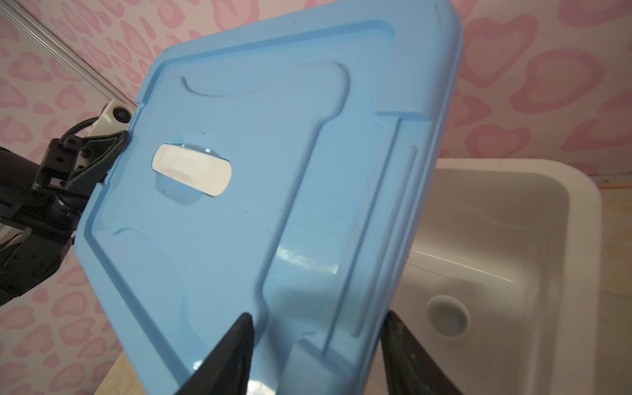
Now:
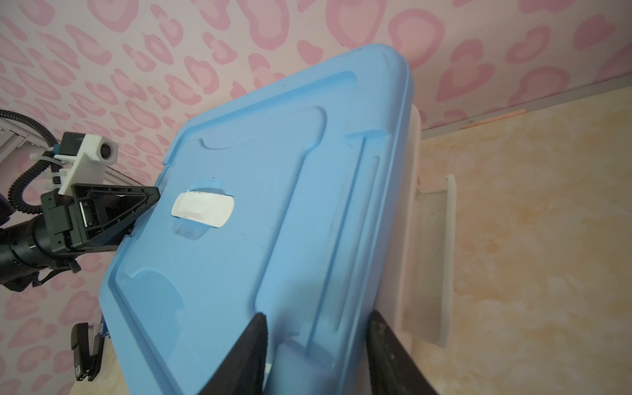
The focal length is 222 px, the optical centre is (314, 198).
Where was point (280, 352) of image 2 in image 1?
moved
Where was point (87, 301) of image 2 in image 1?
hidden
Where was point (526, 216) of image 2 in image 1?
out of view
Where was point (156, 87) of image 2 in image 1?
hidden
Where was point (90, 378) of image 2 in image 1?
hidden
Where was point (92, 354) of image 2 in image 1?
hidden
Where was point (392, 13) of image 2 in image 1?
[538, 51]
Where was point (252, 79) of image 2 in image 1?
hidden
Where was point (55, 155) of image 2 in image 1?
moved
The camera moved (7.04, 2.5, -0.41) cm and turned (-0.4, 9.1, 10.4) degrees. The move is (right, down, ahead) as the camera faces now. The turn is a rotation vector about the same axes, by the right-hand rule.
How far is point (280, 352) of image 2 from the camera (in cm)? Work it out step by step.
Match in image 1: it moved, so can't triangulate
Depth by eye: about 8.9 cm
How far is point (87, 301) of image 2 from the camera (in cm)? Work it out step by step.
Match in image 1: hidden, so can't triangulate
Depth by eye: about 69.4 cm
